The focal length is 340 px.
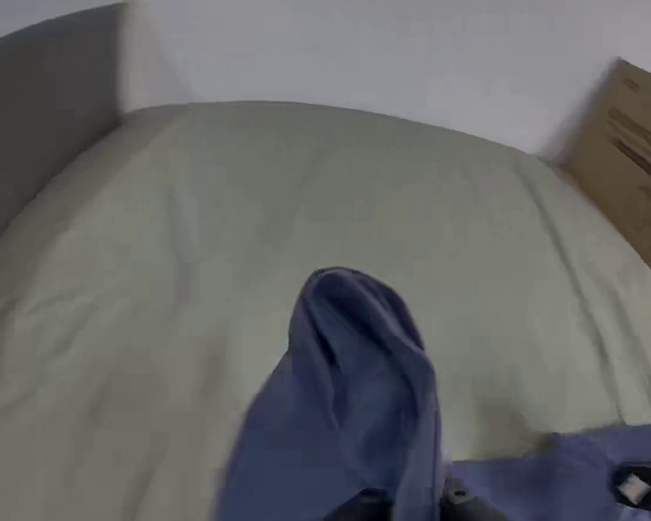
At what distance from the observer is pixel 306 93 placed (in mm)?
967

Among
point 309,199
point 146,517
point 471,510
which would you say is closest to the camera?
point 471,510

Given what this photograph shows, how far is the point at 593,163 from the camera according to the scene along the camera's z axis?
0.851m

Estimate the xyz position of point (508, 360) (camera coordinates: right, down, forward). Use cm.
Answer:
(21.2, 11.2, 33.7)

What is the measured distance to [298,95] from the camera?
96.9 cm

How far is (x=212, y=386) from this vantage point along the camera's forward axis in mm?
292

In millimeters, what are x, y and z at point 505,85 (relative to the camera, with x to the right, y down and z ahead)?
(517, -592, 893)

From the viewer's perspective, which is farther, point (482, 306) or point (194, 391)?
point (482, 306)

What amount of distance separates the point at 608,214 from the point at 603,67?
0.545 meters

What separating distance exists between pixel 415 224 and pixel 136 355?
433 mm

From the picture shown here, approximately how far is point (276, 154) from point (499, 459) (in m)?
0.653

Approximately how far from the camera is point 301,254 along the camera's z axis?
0.444 metres

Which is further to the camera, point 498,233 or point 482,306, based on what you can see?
point 498,233

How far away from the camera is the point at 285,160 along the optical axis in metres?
0.666

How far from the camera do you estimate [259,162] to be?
64.8 cm

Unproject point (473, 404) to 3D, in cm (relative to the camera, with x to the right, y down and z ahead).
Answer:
(14.6, 14.3, 29.0)

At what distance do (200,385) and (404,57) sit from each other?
977mm

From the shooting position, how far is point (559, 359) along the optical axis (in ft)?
1.121

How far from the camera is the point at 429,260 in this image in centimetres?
46.4

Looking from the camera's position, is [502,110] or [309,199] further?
[502,110]

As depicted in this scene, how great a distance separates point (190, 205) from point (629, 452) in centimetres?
69.6

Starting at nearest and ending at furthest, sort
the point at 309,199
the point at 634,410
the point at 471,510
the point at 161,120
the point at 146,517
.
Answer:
the point at 471,510 < the point at 146,517 < the point at 634,410 < the point at 309,199 < the point at 161,120

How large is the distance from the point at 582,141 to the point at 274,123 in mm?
1003
